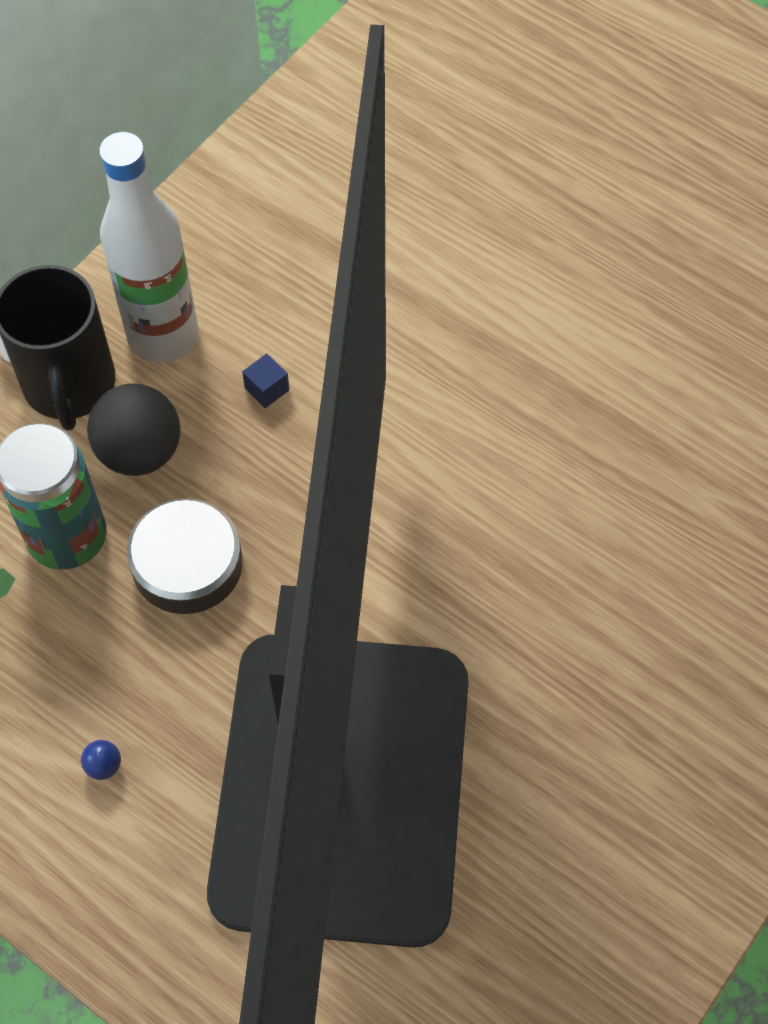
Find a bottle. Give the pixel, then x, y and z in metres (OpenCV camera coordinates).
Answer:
(145, 257), at (-0.178, -0.190, 1.198)

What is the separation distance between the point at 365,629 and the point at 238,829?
0.18 m

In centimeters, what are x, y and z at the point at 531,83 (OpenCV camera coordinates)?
(13.4, -38.9, 145.9)

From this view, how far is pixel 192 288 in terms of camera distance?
135.7cm

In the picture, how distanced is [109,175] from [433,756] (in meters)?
0.47

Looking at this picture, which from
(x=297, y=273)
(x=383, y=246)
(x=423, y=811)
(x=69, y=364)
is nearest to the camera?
(x=383, y=246)

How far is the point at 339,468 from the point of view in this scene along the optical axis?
0.83 metres

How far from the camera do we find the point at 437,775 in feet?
3.77

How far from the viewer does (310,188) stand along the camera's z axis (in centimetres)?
140.5

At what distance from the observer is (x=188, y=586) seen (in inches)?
46.89

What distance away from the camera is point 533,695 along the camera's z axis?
118.8 cm

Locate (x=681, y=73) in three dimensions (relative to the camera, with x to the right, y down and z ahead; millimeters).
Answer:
(271, -399, 1464)

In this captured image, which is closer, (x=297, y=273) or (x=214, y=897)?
(x=214, y=897)

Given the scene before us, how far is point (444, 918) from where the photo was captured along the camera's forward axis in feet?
3.62

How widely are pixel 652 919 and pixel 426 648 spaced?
0.25 meters

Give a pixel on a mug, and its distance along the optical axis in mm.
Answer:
(49, 320), 1300 mm

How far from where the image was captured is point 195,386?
4.305 feet

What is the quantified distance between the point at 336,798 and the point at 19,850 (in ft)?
0.84

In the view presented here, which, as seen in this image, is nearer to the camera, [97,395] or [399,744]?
[399,744]
